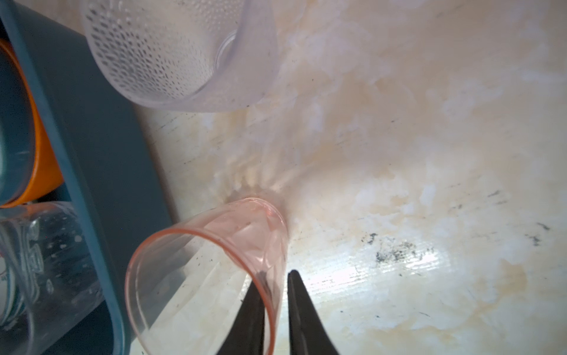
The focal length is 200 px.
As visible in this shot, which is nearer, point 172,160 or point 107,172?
point 107,172

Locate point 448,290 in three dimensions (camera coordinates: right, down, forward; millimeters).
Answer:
(113, 74, 130)

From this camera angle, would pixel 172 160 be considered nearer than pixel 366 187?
No

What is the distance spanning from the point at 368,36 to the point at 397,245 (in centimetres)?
12.7

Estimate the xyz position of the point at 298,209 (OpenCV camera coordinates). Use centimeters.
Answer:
(1.7, 2.8, 14.9)

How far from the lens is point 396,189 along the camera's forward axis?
0.425 feet

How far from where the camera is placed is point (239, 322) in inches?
2.54

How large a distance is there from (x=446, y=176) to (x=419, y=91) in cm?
5.1

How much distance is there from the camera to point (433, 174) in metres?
0.123

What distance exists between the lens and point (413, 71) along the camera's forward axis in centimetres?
11.9

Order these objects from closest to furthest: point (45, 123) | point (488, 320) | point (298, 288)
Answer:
point (298, 288) → point (45, 123) → point (488, 320)

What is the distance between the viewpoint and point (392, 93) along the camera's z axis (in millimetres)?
123

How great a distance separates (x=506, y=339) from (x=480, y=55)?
0.162 m

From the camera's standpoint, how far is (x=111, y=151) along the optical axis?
12.9 cm

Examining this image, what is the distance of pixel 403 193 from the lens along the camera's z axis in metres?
0.129

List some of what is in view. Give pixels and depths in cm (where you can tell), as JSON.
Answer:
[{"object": "frosted cup", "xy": [172, 52]}, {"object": "bin", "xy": [92, 123], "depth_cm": 12.2}, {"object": "pink cup", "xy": [214, 261]}]

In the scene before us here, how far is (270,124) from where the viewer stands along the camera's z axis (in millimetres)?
146

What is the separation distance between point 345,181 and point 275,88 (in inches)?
3.08
